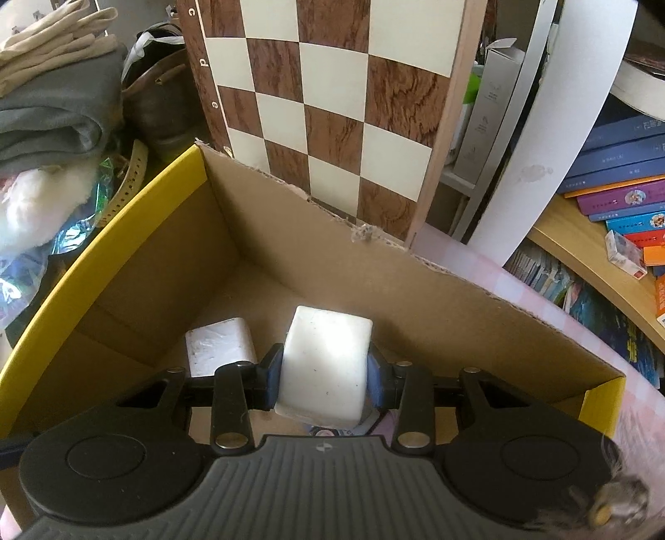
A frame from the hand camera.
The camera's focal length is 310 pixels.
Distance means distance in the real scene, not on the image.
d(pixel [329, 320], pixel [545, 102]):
17.3 centimetres
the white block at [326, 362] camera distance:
12.0 centimetres
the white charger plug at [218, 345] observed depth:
18.3 centimetres
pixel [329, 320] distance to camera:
13.0 centimetres
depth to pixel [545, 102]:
12.2 centimetres
